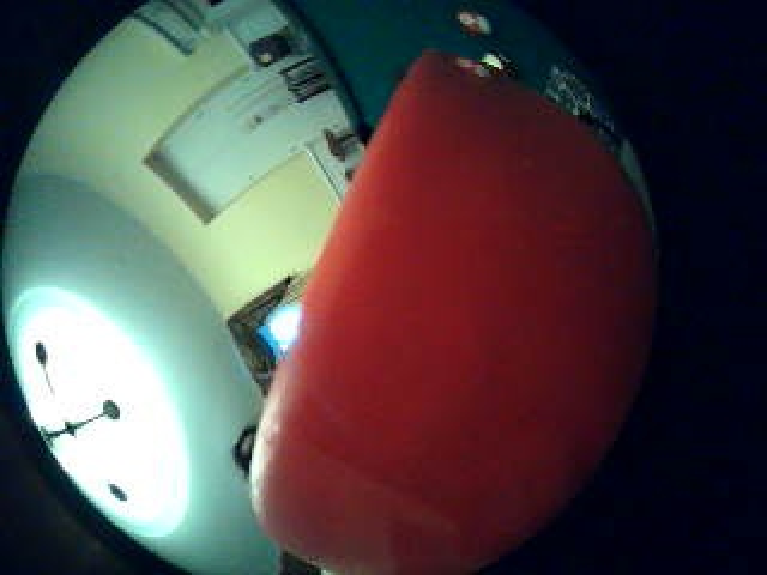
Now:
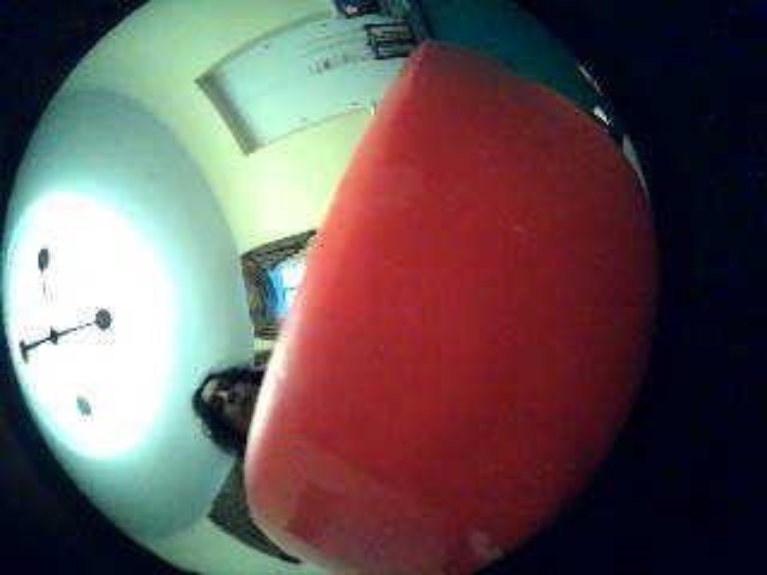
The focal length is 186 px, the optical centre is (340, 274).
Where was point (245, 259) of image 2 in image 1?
[232, 324]
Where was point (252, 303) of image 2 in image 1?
[250, 364]
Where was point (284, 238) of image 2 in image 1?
[262, 294]
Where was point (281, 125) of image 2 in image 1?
[231, 188]
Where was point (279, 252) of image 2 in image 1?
[261, 309]
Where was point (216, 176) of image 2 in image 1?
[183, 249]
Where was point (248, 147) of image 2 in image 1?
[206, 216]
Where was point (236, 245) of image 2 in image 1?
[217, 311]
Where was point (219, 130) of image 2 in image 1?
[175, 205]
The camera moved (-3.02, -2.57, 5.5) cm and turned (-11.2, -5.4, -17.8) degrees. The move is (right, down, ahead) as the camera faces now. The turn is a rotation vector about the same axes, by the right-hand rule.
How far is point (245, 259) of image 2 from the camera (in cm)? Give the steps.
Same point in image 1: (232, 324)
Lens distortion: too large to triangulate
Depth by eye ≈ 301.4 cm
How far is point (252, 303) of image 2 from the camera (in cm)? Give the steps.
Same point in image 1: (250, 364)
Lens distortion: too large to triangulate
Depth by eye ≈ 310.2 cm
